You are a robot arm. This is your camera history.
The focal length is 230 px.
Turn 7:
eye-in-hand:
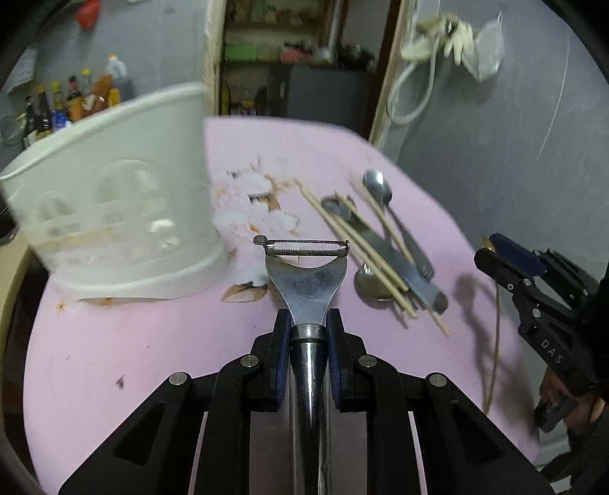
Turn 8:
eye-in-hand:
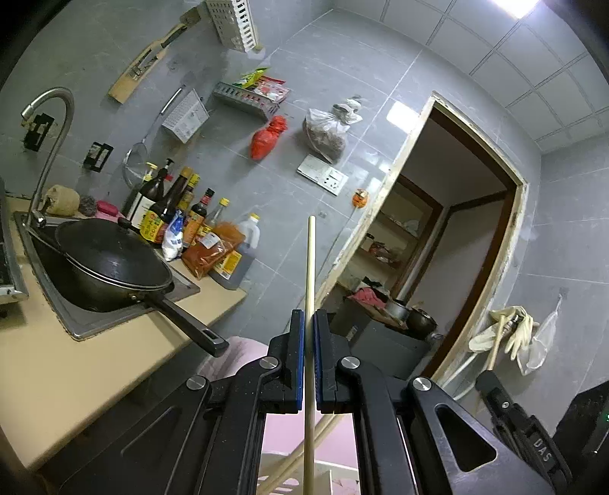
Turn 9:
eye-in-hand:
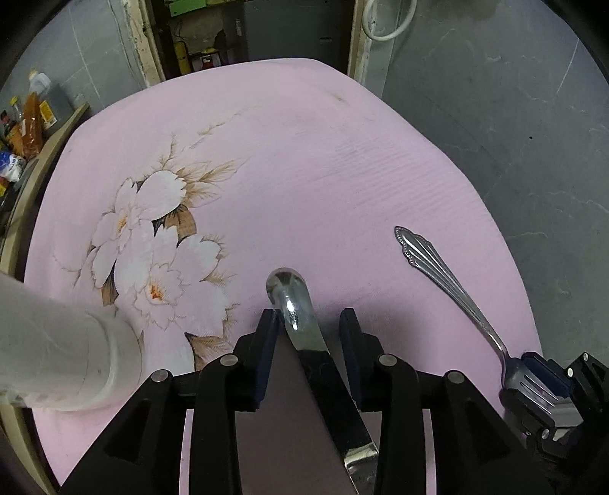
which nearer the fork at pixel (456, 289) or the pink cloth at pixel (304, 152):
fork
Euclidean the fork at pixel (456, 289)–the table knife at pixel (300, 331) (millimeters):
98
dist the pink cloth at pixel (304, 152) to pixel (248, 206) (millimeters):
62
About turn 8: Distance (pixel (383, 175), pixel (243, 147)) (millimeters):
539
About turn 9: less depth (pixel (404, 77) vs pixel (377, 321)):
pixel (377, 321)
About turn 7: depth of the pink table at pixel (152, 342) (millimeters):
121
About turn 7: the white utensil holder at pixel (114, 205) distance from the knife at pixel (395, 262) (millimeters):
204
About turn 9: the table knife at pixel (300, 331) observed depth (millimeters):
109
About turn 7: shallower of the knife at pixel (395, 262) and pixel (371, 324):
pixel (371, 324)
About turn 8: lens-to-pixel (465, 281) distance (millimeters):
1255
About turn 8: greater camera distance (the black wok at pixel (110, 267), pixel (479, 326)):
pixel (479, 326)
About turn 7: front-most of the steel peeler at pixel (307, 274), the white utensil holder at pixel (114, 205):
white utensil holder
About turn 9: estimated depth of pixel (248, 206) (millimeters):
147
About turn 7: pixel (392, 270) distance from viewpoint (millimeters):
184
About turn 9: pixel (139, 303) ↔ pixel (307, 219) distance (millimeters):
118
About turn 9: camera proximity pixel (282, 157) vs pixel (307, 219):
pixel (307, 219)
